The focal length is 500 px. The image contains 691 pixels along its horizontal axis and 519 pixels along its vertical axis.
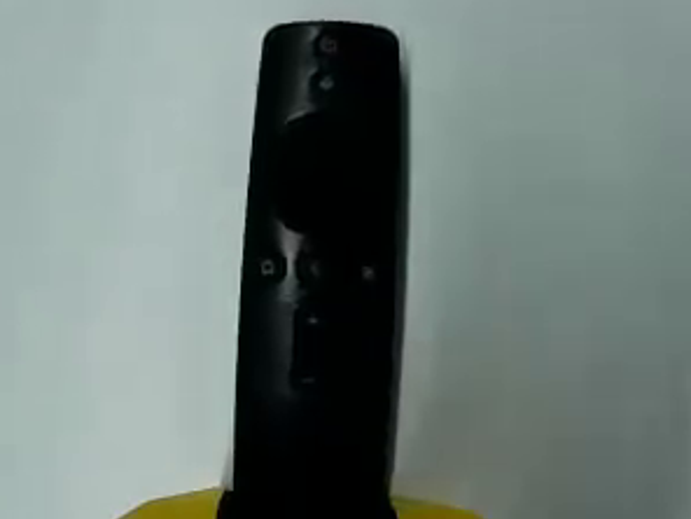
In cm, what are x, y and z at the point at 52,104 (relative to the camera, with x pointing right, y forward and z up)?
(-9.3, 13.2, 4.9)

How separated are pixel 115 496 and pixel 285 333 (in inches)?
3.06

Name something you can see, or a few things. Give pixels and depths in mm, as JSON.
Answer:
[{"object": "black remote control", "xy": [318, 302], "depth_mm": 107}, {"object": "white desk", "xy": [8, 115], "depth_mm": 131}]

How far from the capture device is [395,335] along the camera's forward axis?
12.0cm

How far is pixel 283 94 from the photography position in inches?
4.46

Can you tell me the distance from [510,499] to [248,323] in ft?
0.30

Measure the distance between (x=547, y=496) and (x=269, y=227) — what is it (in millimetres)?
110

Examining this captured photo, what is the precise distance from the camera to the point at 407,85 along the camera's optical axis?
5.32 inches

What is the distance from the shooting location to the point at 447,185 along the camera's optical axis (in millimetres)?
133

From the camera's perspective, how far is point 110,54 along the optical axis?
13.4cm

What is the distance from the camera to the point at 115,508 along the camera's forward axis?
12.1 cm

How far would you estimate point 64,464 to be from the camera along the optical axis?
12.2 centimetres

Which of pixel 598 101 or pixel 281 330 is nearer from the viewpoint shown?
pixel 281 330

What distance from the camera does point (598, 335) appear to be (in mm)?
130

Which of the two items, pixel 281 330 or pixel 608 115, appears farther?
pixel 608 115

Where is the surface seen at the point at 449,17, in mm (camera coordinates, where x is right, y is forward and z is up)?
(33, 138, 75)

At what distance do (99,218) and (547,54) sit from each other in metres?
0.15
